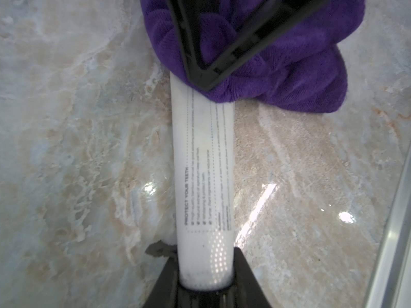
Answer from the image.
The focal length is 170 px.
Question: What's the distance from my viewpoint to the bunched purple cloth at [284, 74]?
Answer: That's 0.118m.

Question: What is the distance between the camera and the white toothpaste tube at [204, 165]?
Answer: Looks like 0.090m.

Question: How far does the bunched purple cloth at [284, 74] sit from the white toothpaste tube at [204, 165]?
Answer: About 0.083m, straight-line.

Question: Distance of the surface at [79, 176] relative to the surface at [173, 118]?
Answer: 0.062m or so.

